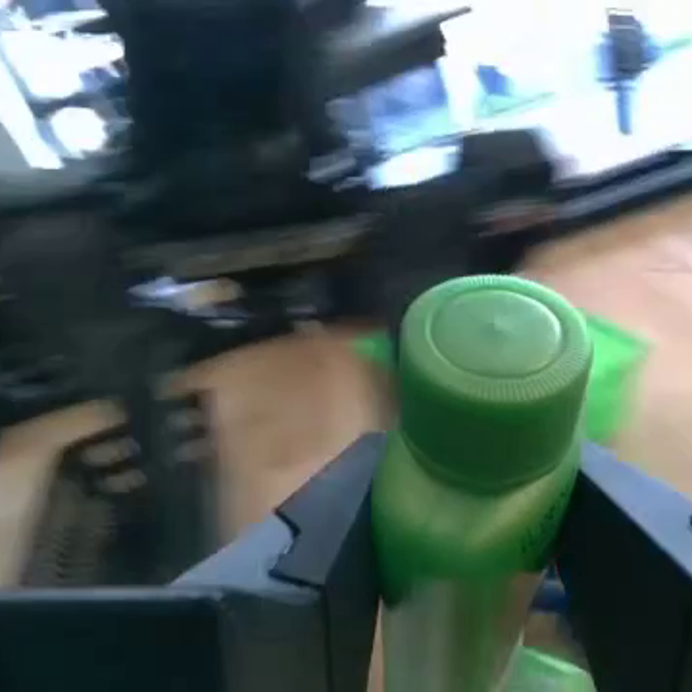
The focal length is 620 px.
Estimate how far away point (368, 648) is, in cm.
8.2
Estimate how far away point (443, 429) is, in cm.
6.8
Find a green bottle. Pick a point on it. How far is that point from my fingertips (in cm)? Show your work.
Where the fingertips would meet: at (474, 449), depth: about 10.9 cm
Green bottle: at (475, 473), depth: about 7.0 cm
Ahead = object depth - fingertip depth = 7.0 - 10.9 = -3.9 cm
Right of the fingertips: about -0.4 cm
Down from the fingertips: about -0.4 cm
Total distance = sqrt(ahead^2 + right^2 + down^2) = sqrt((-3.9)^2 + (-0.4)^2 + (-0.4)^2) = 3.9 cm
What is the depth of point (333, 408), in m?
0.453
